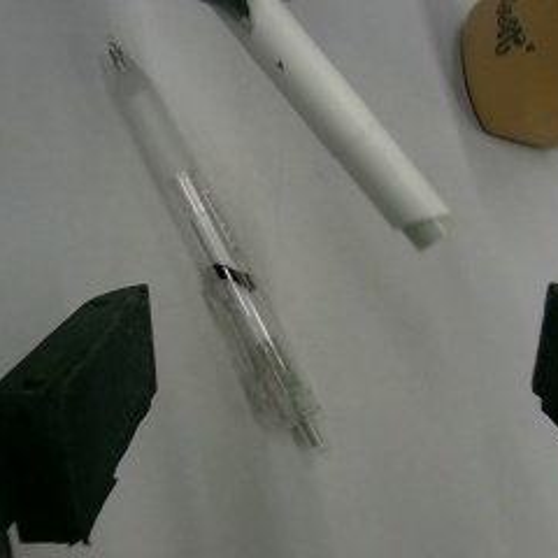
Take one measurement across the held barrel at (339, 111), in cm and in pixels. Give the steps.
True size ≈ 1.2 cm
Endpoints: (315, 132), (358, 96)
Apparent size = sqrt((358 - 315)^2 + (132 - 96)^2) = 56 px
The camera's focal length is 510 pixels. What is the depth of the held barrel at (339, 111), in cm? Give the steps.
Depth = focal length * true size / apparent size = 510 * 1.2 / 56 = 10.9 cm
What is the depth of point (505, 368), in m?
0.205
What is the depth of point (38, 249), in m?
0.143
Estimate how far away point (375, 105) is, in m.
0.216
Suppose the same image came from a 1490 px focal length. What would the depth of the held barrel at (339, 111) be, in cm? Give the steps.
Depth = focal length * true size / apparent size = 1490 * 1.2 / 56 = 31.9 cm
